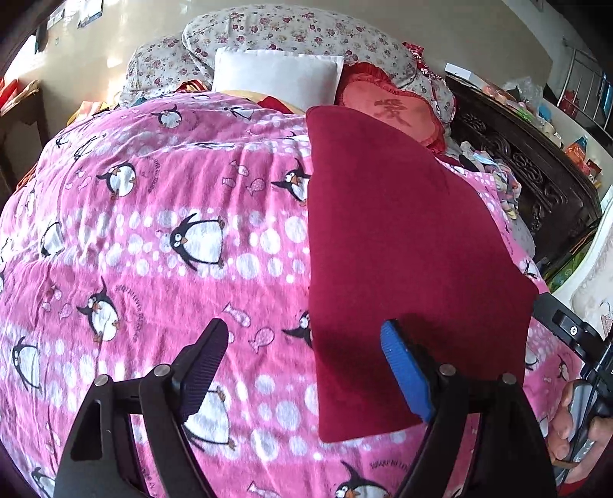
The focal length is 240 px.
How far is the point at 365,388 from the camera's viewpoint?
0.128m

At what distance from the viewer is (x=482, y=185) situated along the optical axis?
0.481 meters

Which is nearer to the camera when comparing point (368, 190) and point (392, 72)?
point (368, 190)

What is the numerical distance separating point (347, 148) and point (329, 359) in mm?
155

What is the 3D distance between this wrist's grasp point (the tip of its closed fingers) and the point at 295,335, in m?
0.048

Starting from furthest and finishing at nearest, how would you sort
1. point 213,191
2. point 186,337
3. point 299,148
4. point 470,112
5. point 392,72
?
point 470,112 → point 392,72 → point 299,148 → point 213,191 → point 186,337

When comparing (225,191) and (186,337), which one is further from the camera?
(225,191)

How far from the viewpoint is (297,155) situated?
0.243m

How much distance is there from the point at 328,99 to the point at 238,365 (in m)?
0.738

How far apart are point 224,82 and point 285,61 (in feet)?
0.638

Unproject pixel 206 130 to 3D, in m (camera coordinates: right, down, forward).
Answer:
(-0.136, -0.176, 0.272)

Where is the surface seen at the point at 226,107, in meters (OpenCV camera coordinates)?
(-0.131, -0.253, 0.321)

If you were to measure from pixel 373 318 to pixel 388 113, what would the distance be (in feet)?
2.377

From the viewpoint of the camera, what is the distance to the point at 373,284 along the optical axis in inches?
5.58

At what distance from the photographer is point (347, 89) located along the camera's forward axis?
2.059ft

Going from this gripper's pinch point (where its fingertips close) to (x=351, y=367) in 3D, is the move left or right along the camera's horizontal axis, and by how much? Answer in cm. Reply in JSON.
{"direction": "right", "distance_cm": 2.9}

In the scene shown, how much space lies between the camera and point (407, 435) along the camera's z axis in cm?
13.1

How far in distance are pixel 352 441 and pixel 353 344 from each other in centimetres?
7.8

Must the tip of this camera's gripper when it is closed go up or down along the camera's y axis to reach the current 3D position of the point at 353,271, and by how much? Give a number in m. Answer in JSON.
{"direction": "up", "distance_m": 0.026}

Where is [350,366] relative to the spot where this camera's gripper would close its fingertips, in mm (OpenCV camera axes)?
(29, 32, 2)

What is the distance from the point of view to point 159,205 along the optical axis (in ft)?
0.597

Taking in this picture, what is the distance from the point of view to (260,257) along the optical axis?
7.58 inches

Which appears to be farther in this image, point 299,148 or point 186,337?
point 299,148

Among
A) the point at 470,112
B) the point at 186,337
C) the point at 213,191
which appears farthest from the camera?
the point at 470,112

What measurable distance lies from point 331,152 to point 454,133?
1195 millimetres

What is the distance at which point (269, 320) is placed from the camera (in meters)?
0.173

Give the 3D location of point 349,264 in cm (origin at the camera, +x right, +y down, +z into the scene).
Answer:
(2.8, 0.4, 14.8)
